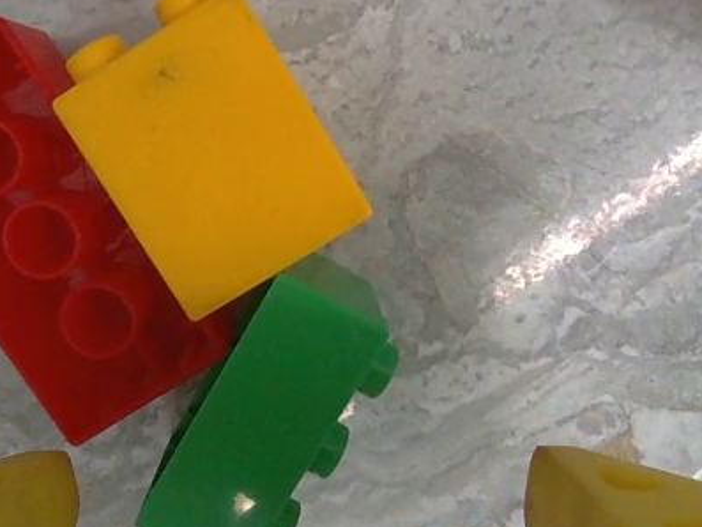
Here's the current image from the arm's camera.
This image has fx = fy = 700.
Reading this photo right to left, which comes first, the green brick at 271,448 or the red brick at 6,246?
the green brick

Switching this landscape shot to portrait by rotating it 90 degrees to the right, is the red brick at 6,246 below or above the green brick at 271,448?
above

